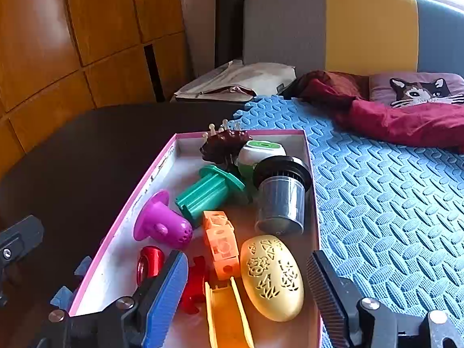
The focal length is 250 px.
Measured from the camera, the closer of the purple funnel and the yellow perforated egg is the yellow perforated egg.
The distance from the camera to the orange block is 0.180 m.
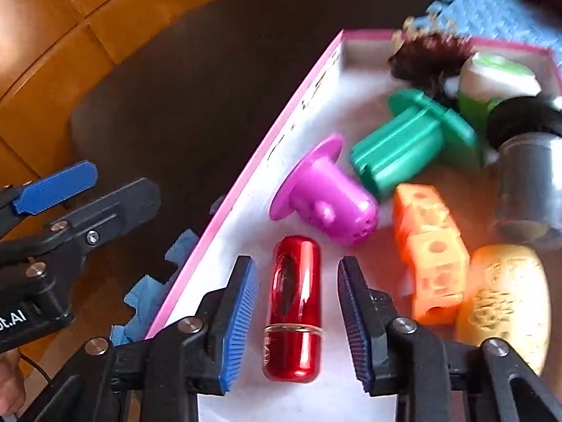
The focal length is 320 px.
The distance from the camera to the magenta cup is 0.149 m.
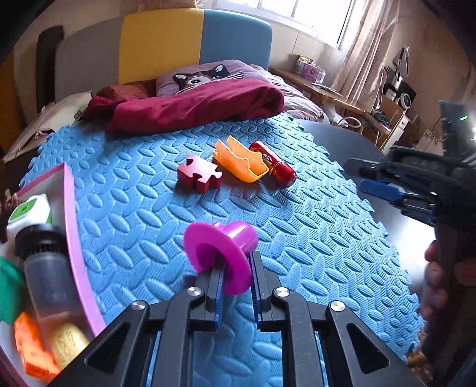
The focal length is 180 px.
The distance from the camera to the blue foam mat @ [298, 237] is 0.178 m.
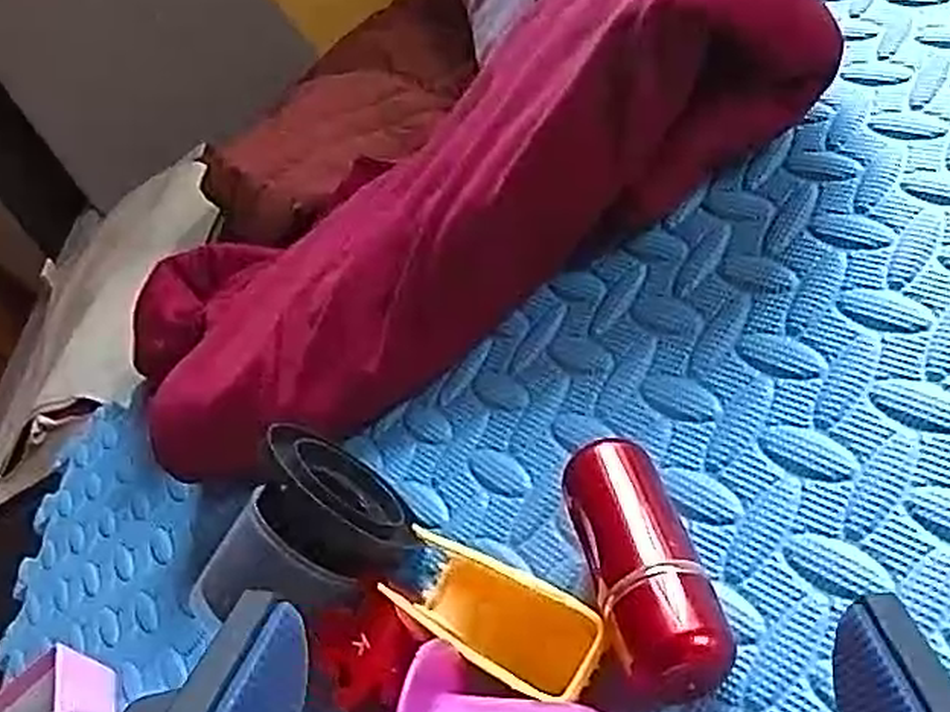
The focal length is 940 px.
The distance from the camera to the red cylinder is 0.208 m.
